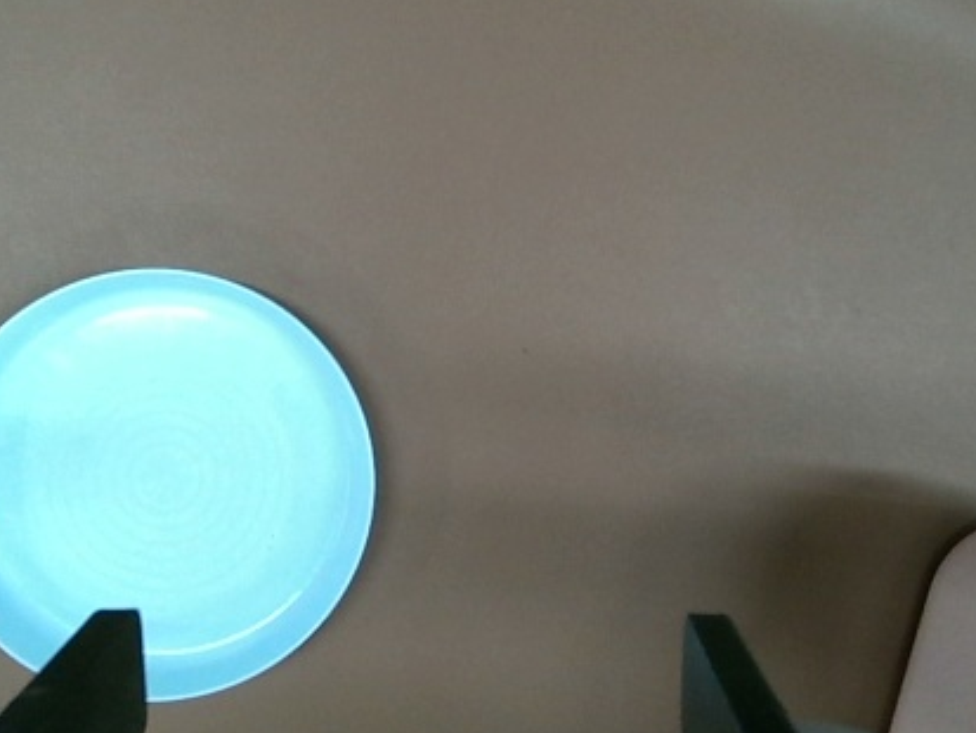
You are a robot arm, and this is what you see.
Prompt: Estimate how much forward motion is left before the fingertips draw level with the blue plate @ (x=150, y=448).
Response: 0.221 meters

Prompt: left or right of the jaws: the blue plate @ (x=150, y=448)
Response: left

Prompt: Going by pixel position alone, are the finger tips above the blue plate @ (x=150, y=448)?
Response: no

